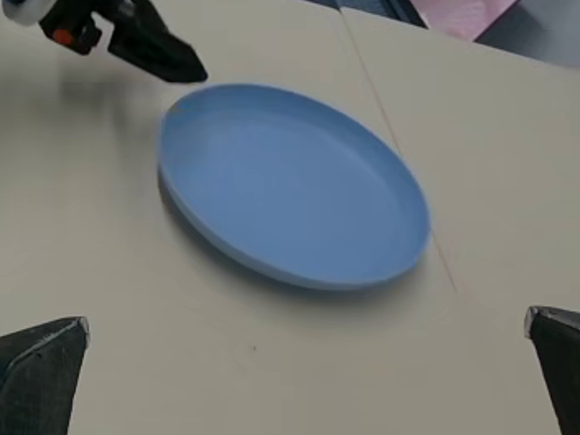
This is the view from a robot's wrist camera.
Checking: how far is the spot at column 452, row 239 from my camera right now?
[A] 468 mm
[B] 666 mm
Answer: [A]
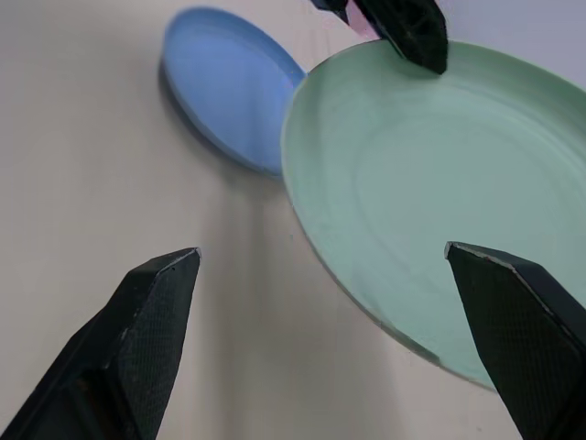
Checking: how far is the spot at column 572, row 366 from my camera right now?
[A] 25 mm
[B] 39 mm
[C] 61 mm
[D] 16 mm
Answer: [C]
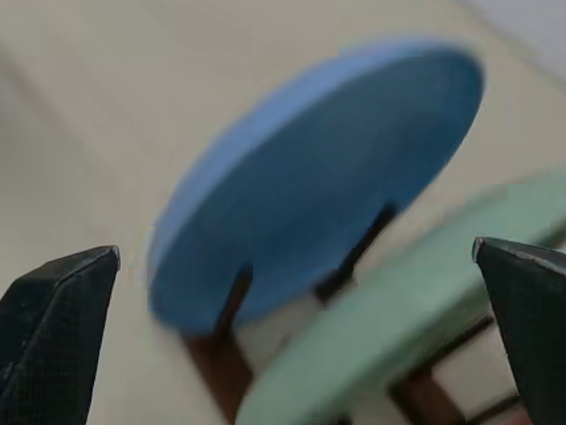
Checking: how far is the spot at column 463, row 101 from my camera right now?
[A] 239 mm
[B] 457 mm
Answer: [A]
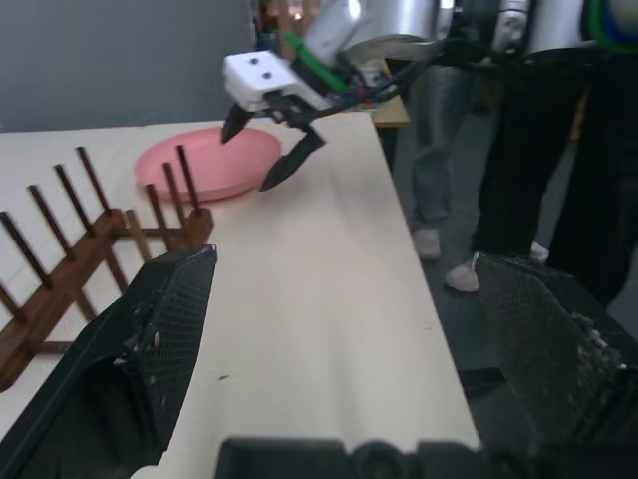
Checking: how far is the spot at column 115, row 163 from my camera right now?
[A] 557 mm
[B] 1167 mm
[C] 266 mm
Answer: [A]
